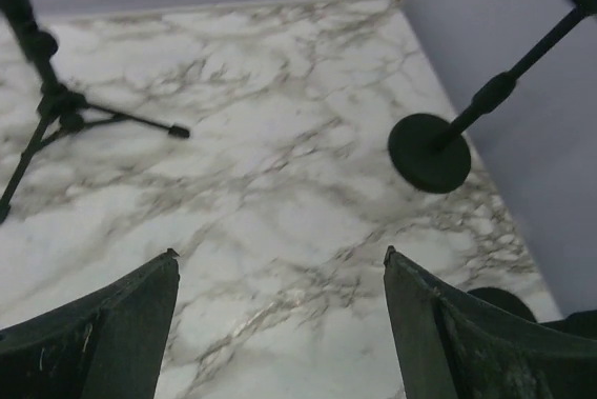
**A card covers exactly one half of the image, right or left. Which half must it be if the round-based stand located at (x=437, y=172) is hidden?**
right

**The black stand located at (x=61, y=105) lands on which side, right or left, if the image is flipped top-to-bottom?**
left

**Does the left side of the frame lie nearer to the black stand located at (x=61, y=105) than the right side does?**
yes

